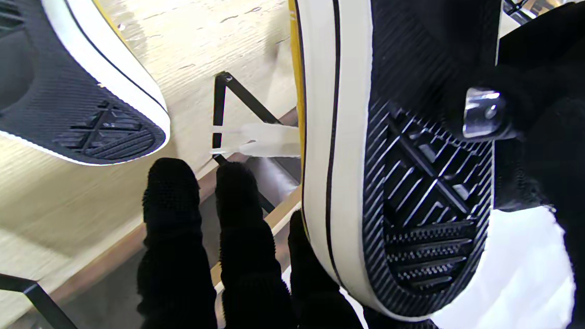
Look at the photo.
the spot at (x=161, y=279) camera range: 9 centimetres
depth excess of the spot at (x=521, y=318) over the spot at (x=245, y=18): 20 centimetres
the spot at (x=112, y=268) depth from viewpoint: 44 centimetres
